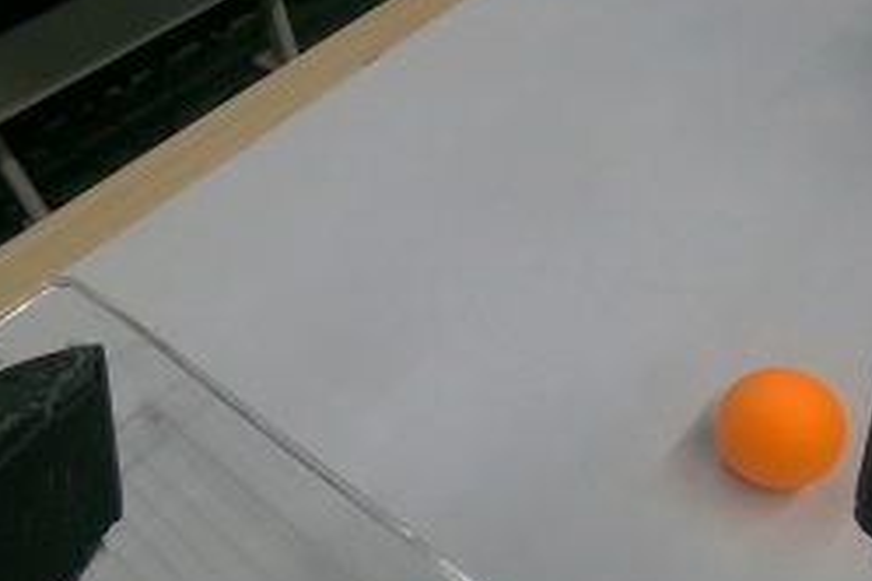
**What gripper opening do I need for the orange ping-pong ball near column 779, row 418 (cm)?**
4.0 centimetres

**Estimate how far from the lens the orange ping-pong ball near column 779, row 418 is. Answer in cm.**
24.3 centimetres

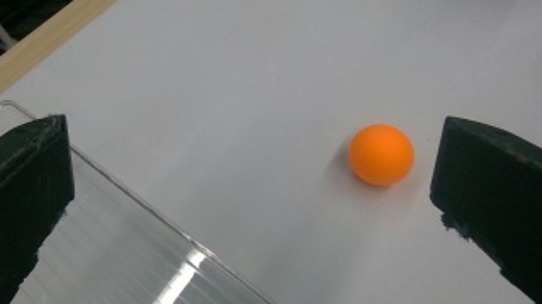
**Estimate how far from the lens the orange ping-pong ball near column 379, row 146 is. Answer in cm.**
23.3 centimetres

